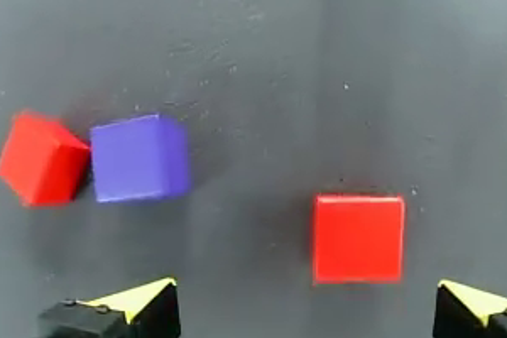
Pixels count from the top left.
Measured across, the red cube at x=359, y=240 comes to 1.3 inches.
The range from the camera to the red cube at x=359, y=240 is 4.7 inches.
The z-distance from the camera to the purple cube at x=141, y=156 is 4.6 inches.
